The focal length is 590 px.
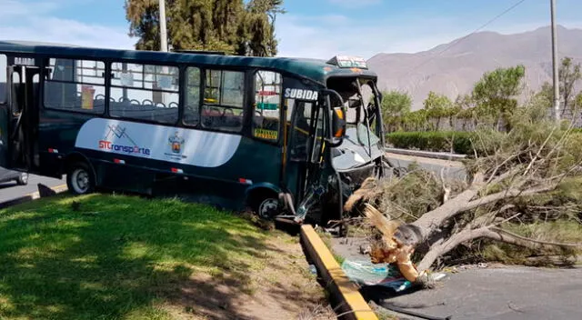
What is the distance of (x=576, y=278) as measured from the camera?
6.45 m

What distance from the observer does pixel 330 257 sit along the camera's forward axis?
22.3ft

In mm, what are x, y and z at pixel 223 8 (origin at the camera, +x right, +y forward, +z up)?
(-3479, 30234, 7776)

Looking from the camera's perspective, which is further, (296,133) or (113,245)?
(296,133)

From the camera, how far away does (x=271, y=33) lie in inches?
1321

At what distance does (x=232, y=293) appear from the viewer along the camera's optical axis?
214 inches

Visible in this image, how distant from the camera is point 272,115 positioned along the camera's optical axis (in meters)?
9.38

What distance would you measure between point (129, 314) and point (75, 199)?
21.0ft

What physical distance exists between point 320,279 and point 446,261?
5.51ft

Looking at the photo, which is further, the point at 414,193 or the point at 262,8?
the point at 262,8

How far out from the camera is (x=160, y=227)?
737 centimetres

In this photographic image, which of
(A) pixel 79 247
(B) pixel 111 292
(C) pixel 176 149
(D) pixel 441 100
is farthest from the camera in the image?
(D) pixel 441 100

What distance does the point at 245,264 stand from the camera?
6.44 metres

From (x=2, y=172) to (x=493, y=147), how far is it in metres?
12.3

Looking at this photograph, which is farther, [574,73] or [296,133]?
[574,73]

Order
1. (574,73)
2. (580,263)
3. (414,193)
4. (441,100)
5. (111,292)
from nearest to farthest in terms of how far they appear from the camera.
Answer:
(111,292) → (580,263) → (414,193) → (574,73) → (441,100)

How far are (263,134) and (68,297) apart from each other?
5.23m

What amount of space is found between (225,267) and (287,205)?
309cm

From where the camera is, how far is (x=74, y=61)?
11.5 m

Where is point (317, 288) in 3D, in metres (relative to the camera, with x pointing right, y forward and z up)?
(0.29, 6.32, -1.38)

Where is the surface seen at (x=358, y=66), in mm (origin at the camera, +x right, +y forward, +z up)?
(1144, 9938, 1573)

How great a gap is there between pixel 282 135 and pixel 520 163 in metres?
3.70

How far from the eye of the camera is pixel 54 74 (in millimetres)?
11750
